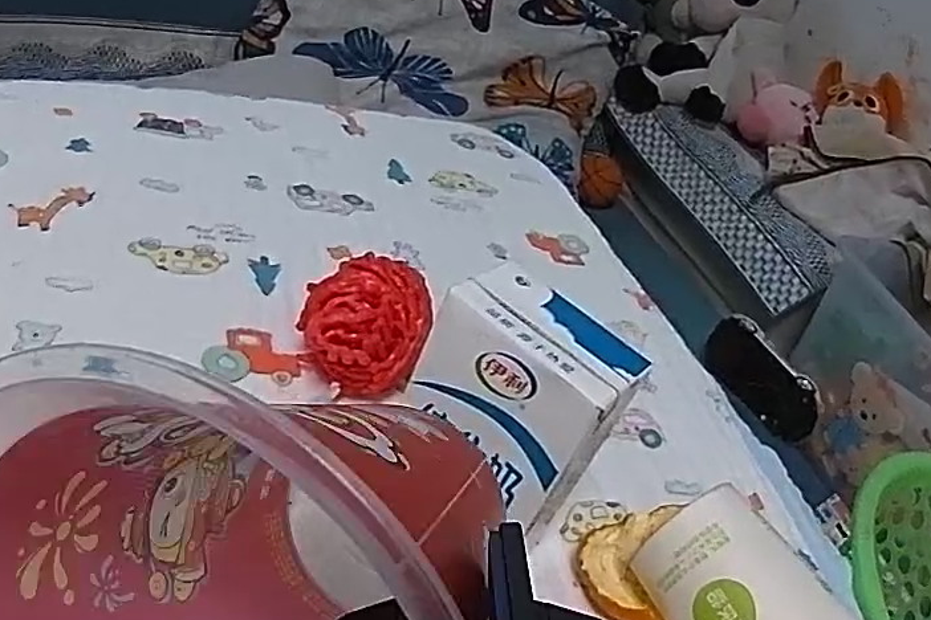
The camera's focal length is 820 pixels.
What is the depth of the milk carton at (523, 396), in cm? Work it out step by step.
Actual span ≈ 6.5 cm
Edges: (434, 329), (595, 450)
Apparent span = √((595 - 434)² + (450 - 329)²) = 201 px
Distance from the camera = focal length · actual span / apparent span = 820 · 6.5 / 201 = 26.5 cm
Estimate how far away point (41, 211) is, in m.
0.378
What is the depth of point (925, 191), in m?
1.002
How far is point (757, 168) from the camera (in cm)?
119.1
